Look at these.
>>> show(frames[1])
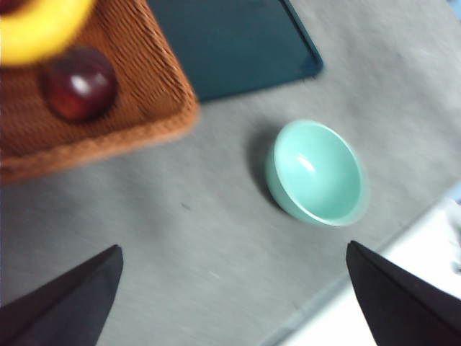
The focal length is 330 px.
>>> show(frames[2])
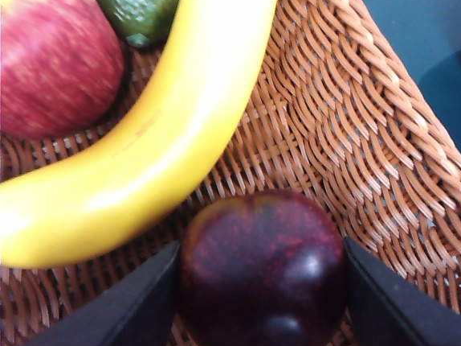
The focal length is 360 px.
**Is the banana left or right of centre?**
left

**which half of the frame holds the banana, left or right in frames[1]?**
left

